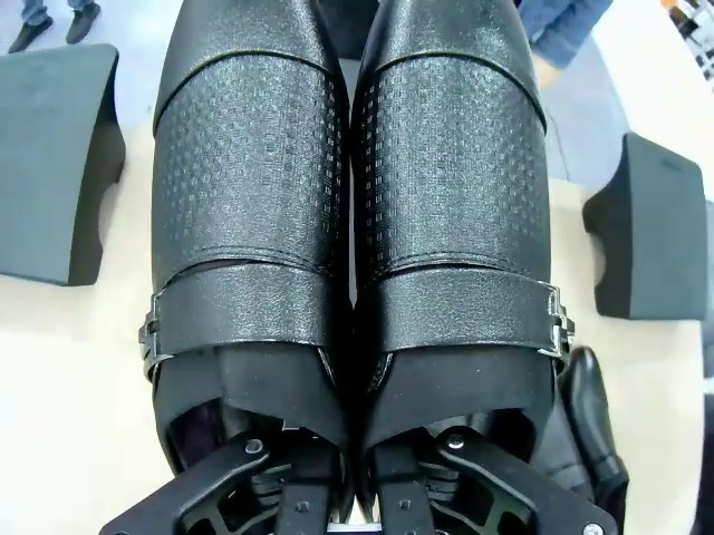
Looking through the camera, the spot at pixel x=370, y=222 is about 12.2 cm away.
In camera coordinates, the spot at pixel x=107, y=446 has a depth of 32.9 cm.
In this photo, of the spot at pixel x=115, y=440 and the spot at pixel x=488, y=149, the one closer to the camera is the spot at pixel x=488, y=149.
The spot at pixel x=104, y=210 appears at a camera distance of 39.1 cm.
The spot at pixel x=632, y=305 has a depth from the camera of 42.5 cm.
